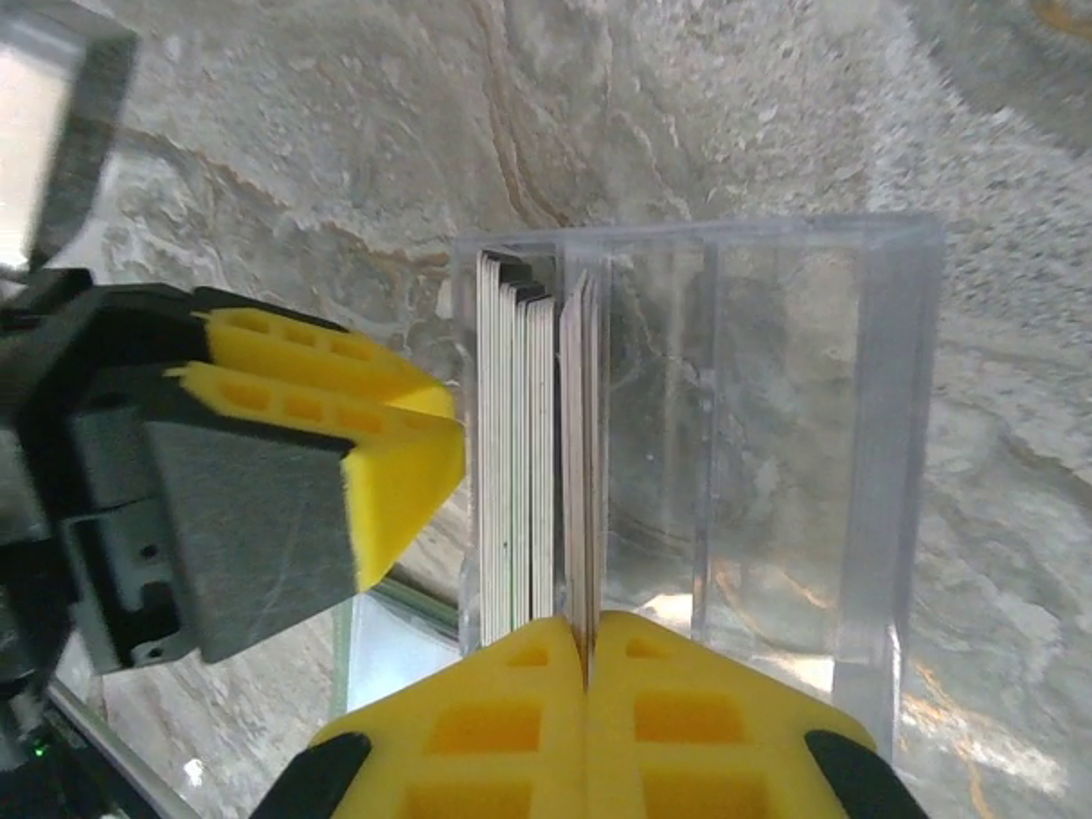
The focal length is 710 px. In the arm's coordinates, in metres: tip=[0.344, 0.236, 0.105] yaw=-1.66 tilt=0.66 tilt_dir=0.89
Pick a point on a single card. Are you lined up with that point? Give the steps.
Single card: at (581, 440)
Going straight down, the gripper lands at: (788, 502)
Error right in the image ~ -0.001 m
Error up in the image ~ 0.028 m
Image right, in the arm's axes = (cos(yaw), sin(yaw)) = (cos(-1.66), sin(-1.66)) = (-0.089, -0.996)
Image up, in the arm's axes = (-sin(yaw), cos(yaw)) = (0.996, -0.089)
Move = error right * image right + error up * image up = -0.001 * (-0.089, -0.996) + 0.028 * (0.996, -0.089) = (0.028, -0.001) m
New position = tip + move = (0.344, 0.236) + (0.028, -0.001) = (0.372, 0.235) m
Distance to move = sqrt(0.028**2 + (-0.001)**2) = 0.028 m
Lined up (within 0.02 m)? 0.028 >= 0.02, so no
